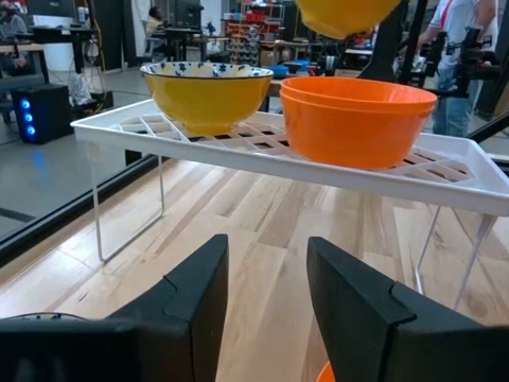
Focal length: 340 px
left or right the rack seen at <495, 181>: right
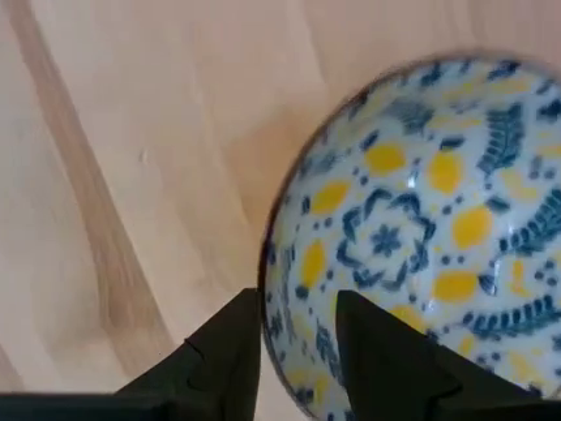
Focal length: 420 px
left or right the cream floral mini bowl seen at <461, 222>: right
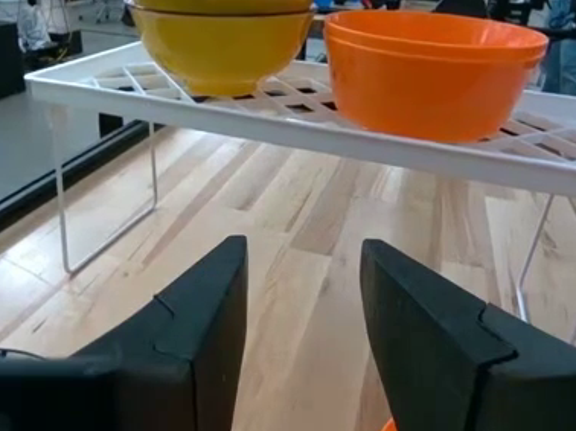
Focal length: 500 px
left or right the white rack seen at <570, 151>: right
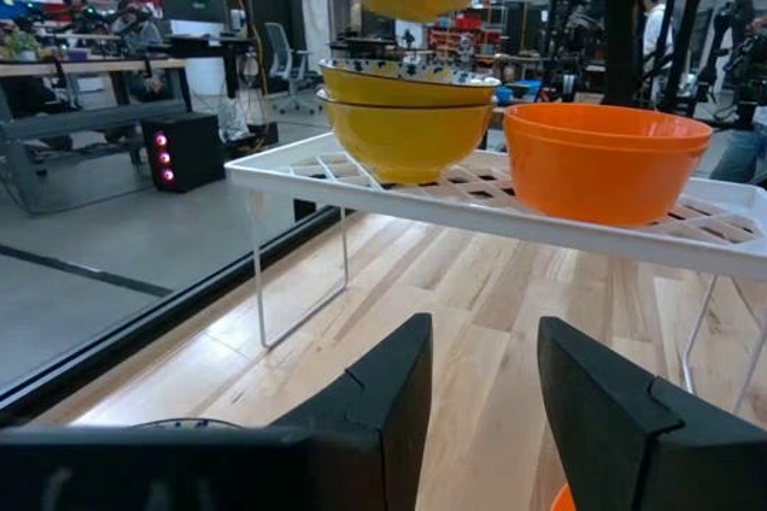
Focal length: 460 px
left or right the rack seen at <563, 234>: right
